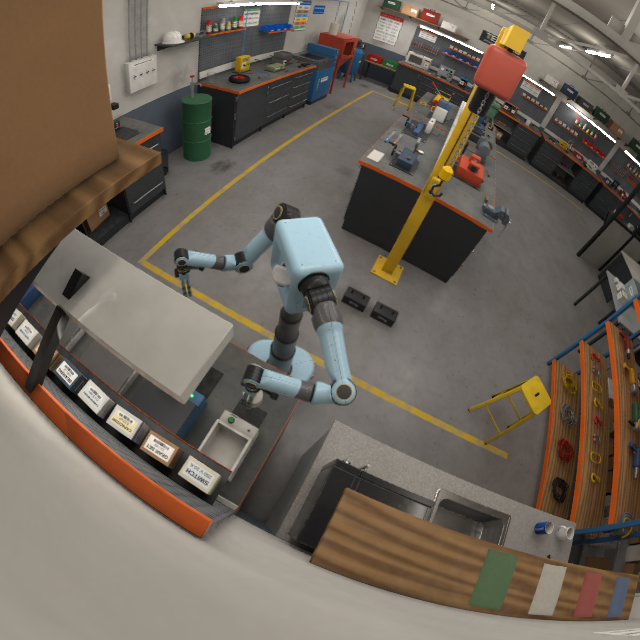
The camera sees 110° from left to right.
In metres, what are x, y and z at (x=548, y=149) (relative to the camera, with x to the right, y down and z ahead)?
(5.708, -4.259, 6.167)

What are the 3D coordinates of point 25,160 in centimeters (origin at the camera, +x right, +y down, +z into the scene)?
(-31.9, -17.3, 22.9)

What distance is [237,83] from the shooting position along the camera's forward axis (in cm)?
350.6

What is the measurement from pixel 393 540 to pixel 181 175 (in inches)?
166.04

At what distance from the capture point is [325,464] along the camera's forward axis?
1424 millimetres

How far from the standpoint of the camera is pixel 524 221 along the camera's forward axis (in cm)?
488.5

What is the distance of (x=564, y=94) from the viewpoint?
201.92 inches

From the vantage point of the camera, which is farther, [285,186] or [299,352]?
[285,186]

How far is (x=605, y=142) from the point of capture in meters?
5.514

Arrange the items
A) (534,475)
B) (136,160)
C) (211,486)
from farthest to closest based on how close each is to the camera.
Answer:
1. (534,475)
2. (211,486)
3. (136,160)

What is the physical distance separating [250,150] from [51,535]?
4.849 meters

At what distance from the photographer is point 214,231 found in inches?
127.40

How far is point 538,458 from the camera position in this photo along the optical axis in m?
2.600

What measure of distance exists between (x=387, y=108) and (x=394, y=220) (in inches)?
188.07

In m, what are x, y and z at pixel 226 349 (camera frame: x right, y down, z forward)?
(-0.473, 0.149, 1.635)

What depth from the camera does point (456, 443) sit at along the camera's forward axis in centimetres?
255.3

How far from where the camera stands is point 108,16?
66.92 inches

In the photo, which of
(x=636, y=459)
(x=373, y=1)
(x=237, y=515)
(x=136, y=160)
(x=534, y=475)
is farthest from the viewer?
(x=373, y=1)

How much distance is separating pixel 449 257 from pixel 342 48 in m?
5.255

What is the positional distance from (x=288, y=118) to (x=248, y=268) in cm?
463.1

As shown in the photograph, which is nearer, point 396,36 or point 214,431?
point 214,431

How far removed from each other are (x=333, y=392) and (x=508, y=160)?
26.255 feet
